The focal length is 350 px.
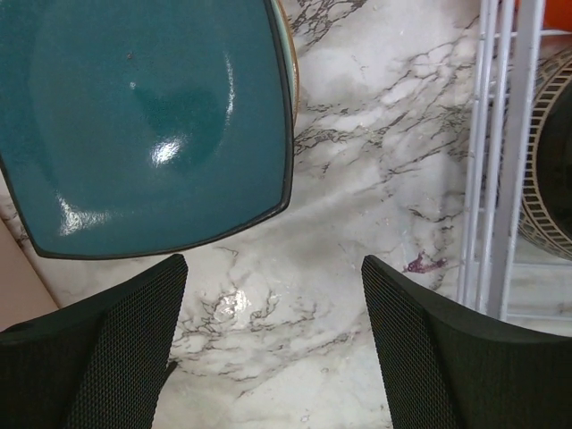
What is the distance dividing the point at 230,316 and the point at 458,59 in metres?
0.221

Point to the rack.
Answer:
[500, 179]

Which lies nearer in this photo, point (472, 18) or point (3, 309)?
point (472, 18)

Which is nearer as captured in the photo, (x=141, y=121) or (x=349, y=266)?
(x=141, y=121)

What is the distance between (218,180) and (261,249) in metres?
0.065

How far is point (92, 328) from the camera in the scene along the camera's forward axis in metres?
0.079

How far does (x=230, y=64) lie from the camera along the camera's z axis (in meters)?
0.184

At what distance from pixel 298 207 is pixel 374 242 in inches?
2.13

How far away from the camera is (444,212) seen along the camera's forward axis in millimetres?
217

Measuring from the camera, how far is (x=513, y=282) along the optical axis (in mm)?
219

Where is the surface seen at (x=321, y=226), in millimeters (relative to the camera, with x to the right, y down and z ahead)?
(22, 5, 230)

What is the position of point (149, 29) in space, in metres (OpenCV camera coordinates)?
(-0.075, -0.103, 0.188)

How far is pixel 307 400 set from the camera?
0.256 m

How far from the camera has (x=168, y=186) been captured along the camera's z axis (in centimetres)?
20.0

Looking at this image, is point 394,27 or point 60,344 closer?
point 60,344

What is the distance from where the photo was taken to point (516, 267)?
8.56 inches

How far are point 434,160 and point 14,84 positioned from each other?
25.3 centimetres

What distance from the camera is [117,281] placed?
0.261 metres
